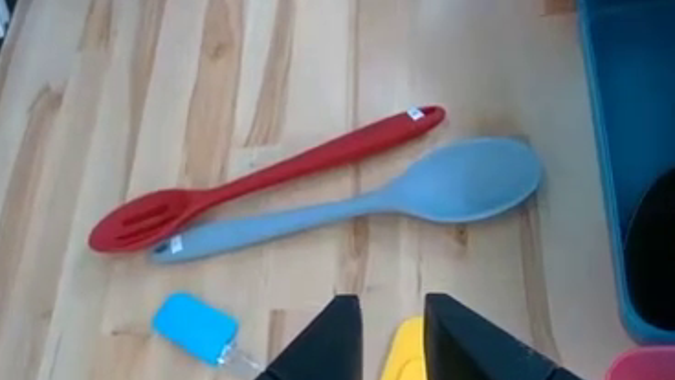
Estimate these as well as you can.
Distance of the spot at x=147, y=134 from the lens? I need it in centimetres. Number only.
49.7
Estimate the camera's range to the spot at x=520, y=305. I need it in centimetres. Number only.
34.7
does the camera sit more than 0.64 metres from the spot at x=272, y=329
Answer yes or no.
No.
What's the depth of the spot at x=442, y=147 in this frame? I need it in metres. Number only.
0.390
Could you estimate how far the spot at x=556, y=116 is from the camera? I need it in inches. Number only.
15.6
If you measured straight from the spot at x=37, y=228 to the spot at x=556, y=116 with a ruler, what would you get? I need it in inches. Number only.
16.0
